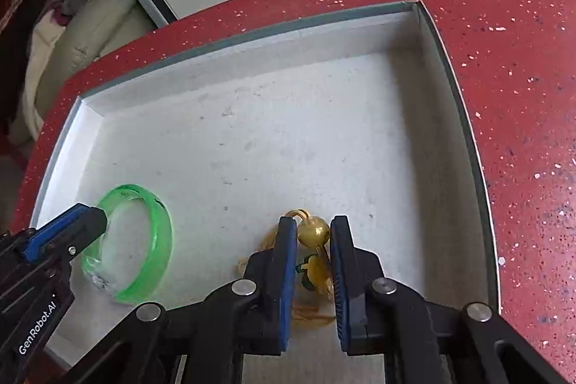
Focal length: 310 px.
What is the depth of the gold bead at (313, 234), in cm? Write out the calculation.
True span ≈ 1.3 cm
Edge pixels: (313, 216), (313, 249)
Span in the image = 249 - 216 = 33 px
Distance = focal length · true span / span in the image = 310 · 1.3 / 33 = 12.2 cm
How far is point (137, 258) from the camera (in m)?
0.160
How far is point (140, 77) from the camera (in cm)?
20.9
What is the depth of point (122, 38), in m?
0.816
